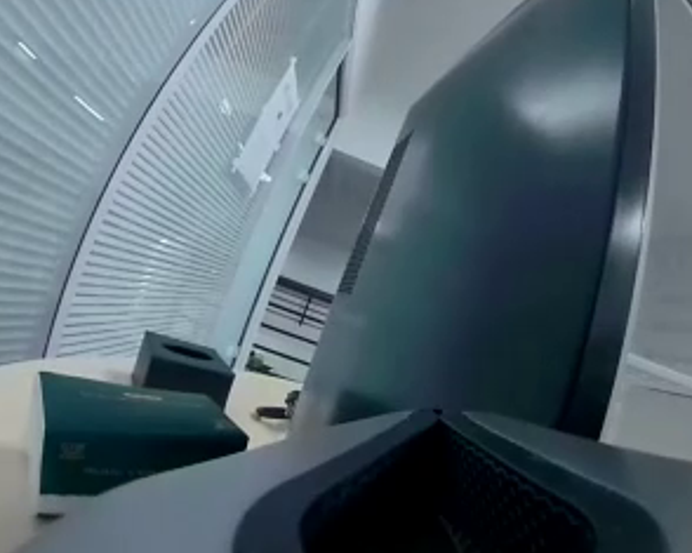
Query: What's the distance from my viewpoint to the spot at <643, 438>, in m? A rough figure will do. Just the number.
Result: 0.33
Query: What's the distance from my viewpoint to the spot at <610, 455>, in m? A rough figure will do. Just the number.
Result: 0.07
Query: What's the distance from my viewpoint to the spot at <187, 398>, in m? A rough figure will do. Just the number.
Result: 0.32
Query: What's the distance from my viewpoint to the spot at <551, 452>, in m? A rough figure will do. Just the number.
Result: 0.07
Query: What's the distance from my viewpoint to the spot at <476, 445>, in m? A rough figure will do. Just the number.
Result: 0.09
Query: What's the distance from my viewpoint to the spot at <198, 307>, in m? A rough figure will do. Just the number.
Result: 1.50
